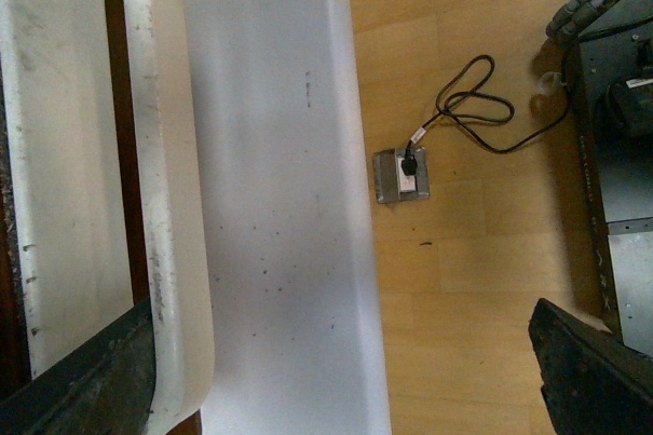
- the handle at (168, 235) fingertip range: 2in
